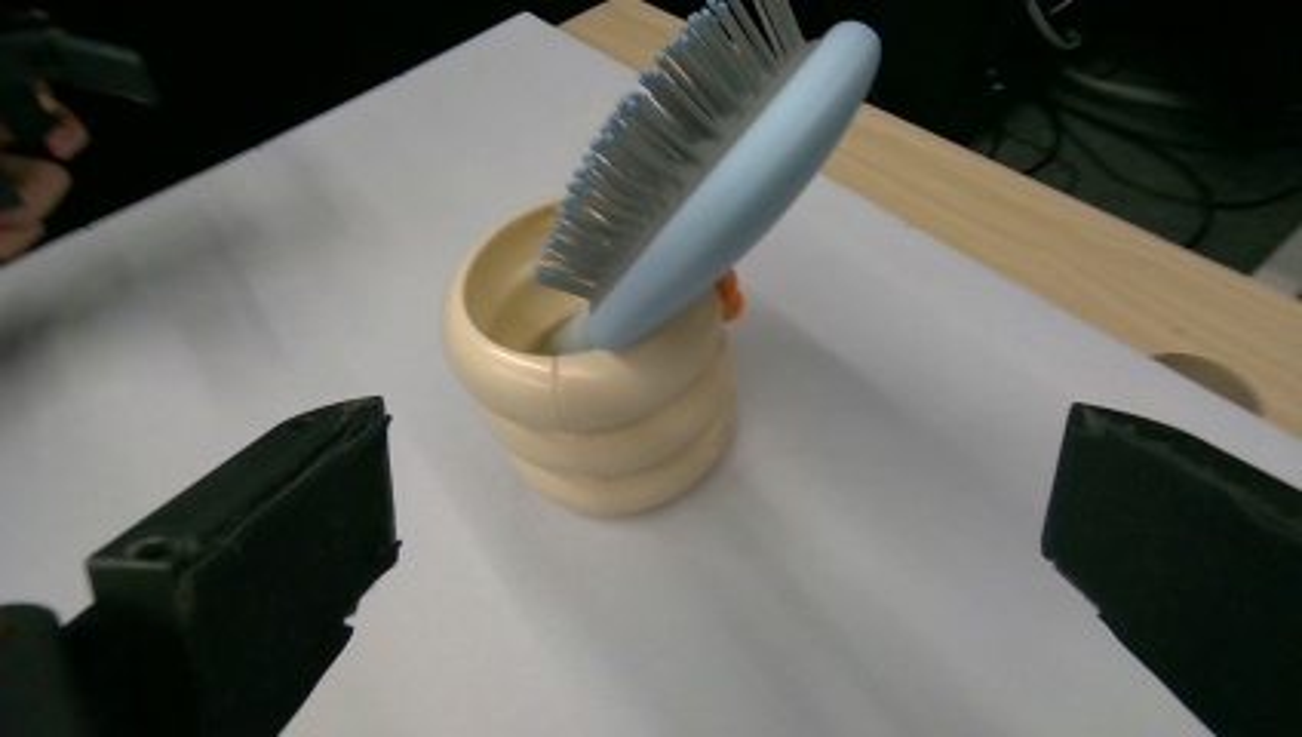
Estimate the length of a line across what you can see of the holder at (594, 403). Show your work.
True size ≈ 12.2 cm
Opposite edges: (449, 291), (724, 447)
Apparent size = √((724 - 449)² + (447 - 291)²) = 316 px
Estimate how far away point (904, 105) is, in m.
1.373
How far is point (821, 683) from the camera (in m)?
0.231
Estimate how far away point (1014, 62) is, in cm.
134.6
